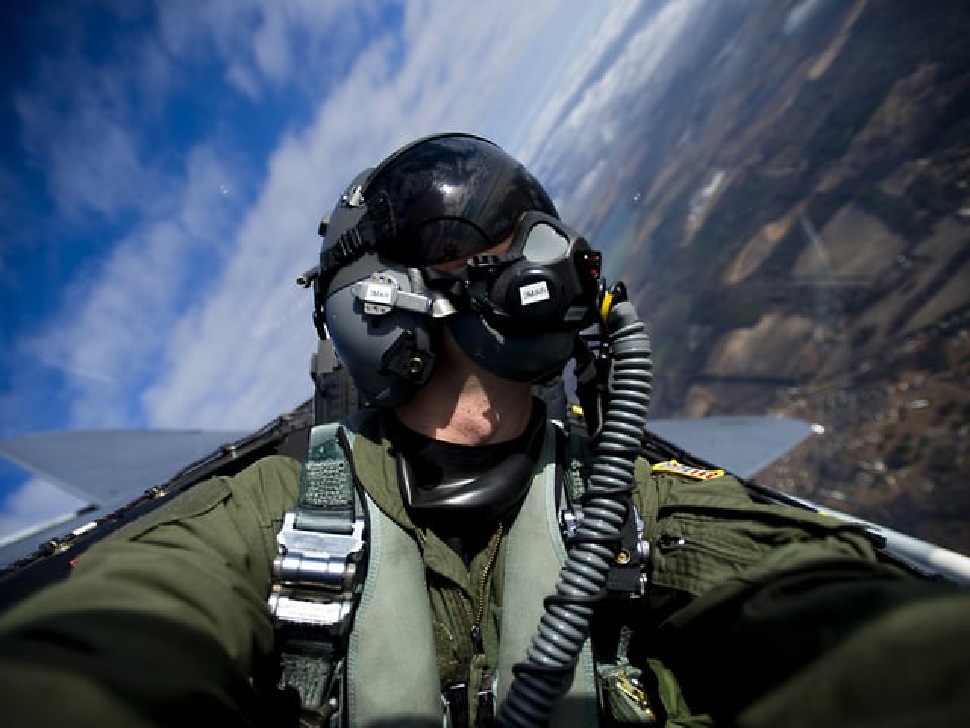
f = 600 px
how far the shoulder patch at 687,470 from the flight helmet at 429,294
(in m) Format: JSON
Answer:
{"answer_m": 0.383}
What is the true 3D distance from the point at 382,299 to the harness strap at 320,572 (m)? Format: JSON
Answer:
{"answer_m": 0.274}
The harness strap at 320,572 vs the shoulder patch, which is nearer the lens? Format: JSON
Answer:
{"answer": "harness strap"}
